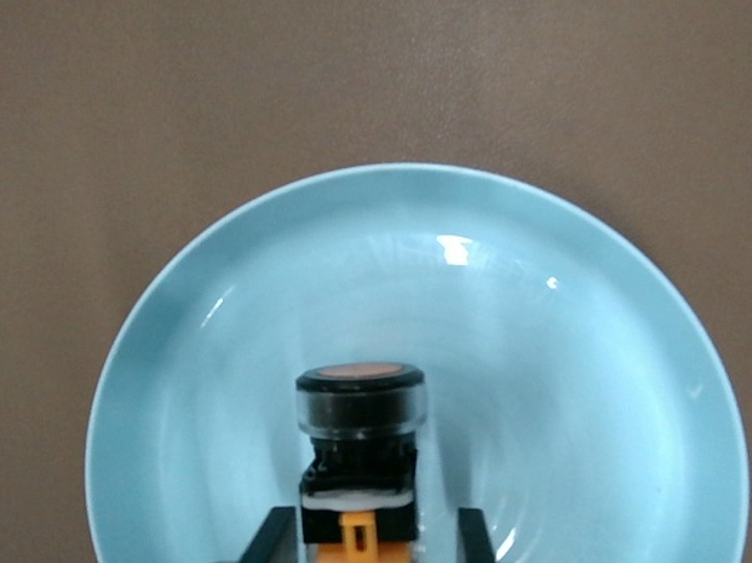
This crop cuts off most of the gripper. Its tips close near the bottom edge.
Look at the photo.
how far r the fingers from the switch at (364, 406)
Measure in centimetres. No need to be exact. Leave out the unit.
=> 5
